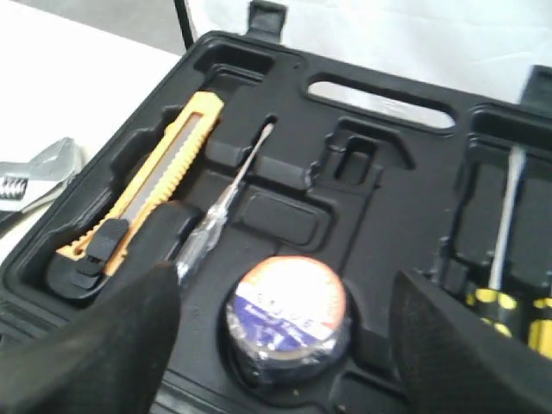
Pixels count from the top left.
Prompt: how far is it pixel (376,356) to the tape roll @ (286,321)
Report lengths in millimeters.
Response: Approximately 45 millimetres.

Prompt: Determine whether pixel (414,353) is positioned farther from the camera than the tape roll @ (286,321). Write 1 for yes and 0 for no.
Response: 0

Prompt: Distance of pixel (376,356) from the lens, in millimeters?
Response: About 187 millimetres from the camera.

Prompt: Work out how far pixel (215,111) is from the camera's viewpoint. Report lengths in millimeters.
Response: Around 269 millimetres.

